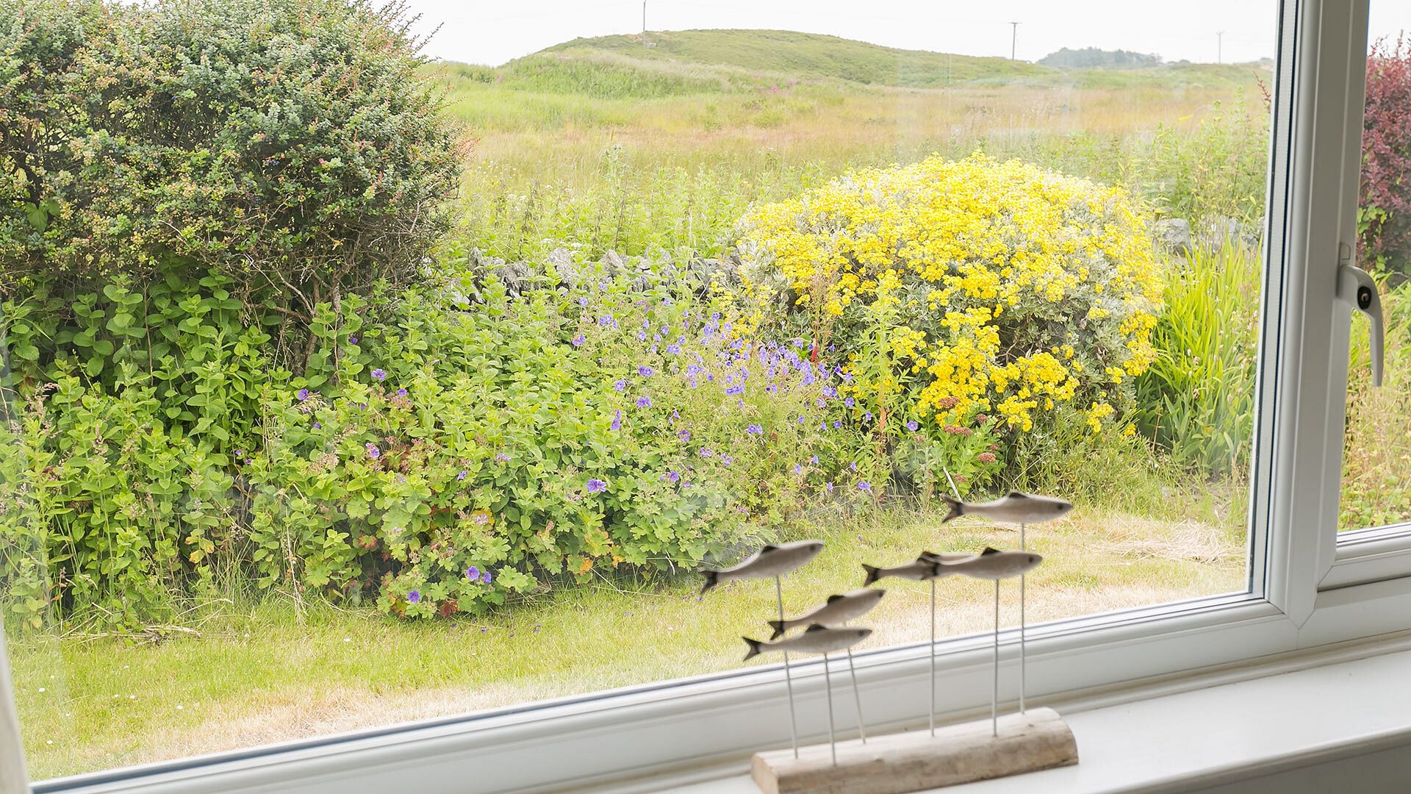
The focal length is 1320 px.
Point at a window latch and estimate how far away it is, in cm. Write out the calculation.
Position in the image: (1366, 306)
Endpoints: (1351, 265), (1380, 384)
Apparent span = √((1380 − 1351)² + (384 − 265)²) = 122 px
Actual span ≈ 11.1 cm
Distance = focal length × actual span ÷ apparent span = 1320 × 11.1 ÷ 122 = 120.1 cm
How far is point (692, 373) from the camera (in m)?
1.155
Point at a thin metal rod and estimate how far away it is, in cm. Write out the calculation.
Position in the image: (1022, 623)
Endpoints: (1021, 712), (1022, 524)
Apparent span = √((1022 − 1021)² + (712 − 524)²) = 188 px
Actual span ≈ 15.9 cm
Distance = focal length × actual span ÷ apparent span = 1320 × 15.9 ÷ 188 = 111.6 cm
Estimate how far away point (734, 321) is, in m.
1.180
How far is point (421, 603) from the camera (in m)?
1.081
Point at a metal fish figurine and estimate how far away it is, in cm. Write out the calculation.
Position in the image: (1010, 507)
Endpoints: (941, 519), (1071, 507)
Apparent span = √((1071 − 941)² + (519 − 507)²) = 131 px
Actual span ≈ 10.5 cm
Distance = focal length × actual span ÷ apparent span = 1320 × 10.5 ÷ 131 = 105.8 cm
